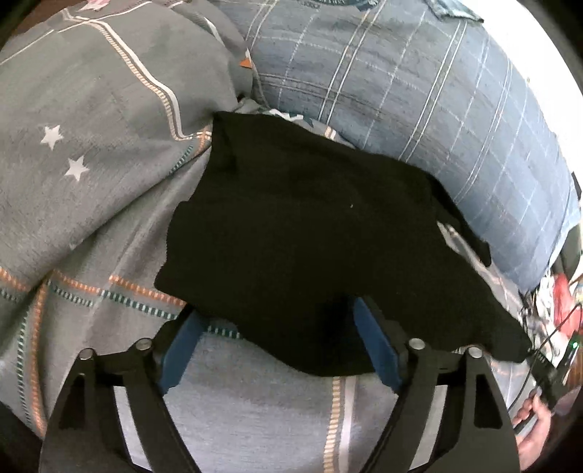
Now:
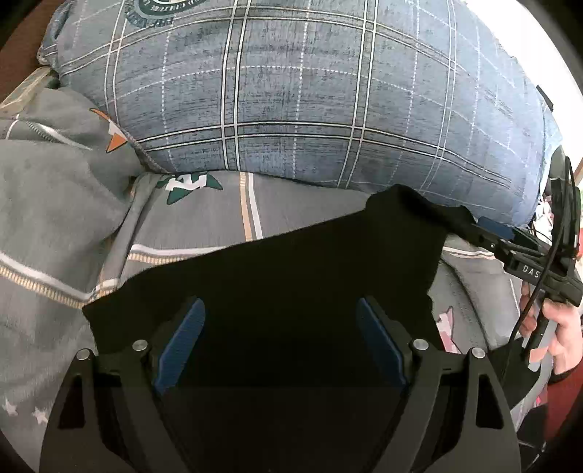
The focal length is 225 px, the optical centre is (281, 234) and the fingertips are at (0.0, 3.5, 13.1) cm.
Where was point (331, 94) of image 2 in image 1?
[407, 101]
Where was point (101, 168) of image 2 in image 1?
[233, 71]
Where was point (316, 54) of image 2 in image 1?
[405, 71]
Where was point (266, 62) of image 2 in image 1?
[372, 62]
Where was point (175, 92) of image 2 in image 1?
[305, 53]
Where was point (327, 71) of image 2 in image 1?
[409, 84]
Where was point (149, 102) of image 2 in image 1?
[282, 50]
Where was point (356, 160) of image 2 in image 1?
[410, 155]
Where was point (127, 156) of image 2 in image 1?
[248, 78]
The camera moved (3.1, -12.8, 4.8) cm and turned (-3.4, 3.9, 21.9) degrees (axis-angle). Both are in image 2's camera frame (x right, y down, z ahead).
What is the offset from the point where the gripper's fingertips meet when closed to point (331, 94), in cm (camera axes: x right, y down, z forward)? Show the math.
Same point in image 1: (407, 101)
Lens distortion: too large to triangulate
Depth by eye ≈ 22.7 cm
Right of the camera ≈ 6.0 cm
Down from the camera ≈ -16.9 cm
From the fingertips = (right, down, depth) - fingertips = (6.0, -16.9, 22.7) - (0.0, 3.5, 13.1) = (6.0, -20.4, 9.6) cm
Between the fingers? no
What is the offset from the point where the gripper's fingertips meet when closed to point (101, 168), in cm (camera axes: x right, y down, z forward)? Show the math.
Same point in image 1: (233, 71)
Lens distortion: too large to triangulate
Depth by eye ≈ 17.9 cm
Right of the camera ≈ -19.9 cm
Down from the camera ≈ -7.3 cm
From the fingertips = (right, down, depth) - fingertips = (-19.9, -7.3, 17.9) - (0.0, 3.5, 13.1) = (-19.9, -10.8, 4.8) cm
Between the fingers? no
